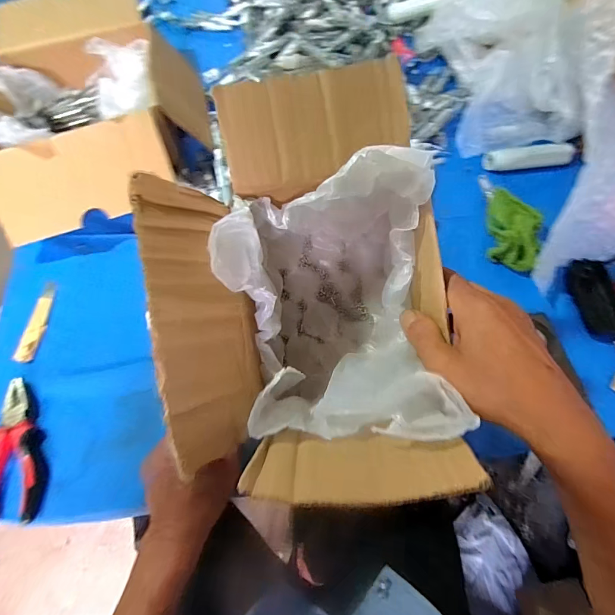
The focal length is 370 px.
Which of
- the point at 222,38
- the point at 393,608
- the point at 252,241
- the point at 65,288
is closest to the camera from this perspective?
the point at 252,241

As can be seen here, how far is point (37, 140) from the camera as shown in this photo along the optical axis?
18.64 inches

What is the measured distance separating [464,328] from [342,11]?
81.1cm

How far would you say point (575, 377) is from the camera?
0.46m

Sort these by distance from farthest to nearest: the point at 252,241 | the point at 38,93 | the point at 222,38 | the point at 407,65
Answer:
the point at 222,38, the point at 407,65, the point at 38,93, the point at 252,241

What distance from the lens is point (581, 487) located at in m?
0.22

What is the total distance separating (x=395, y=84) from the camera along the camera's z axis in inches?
10.71

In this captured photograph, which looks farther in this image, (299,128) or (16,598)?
(16,598)

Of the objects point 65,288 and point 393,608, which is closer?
point 393,608

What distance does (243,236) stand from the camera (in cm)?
27.5

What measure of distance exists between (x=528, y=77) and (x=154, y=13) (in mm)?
786

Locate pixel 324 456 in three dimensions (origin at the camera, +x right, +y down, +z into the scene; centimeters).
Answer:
(1.1, 9.8, 24.4)

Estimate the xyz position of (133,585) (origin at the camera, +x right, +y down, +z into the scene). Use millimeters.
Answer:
(-161, 256, 341)

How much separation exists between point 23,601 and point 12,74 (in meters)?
1.12

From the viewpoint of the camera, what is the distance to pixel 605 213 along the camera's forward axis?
46.7 cm

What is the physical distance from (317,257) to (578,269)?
0.41 m

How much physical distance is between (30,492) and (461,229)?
651 millimetres

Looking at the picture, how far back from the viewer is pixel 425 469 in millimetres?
221

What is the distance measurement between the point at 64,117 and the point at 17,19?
0.19 metres

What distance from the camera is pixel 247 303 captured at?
0.30 meters

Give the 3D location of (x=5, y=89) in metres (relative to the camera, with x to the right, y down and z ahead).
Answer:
(-0.471, -0.339, 0.567)

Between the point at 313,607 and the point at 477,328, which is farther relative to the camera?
the point at 313,607

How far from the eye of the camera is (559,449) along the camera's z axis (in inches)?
8.76
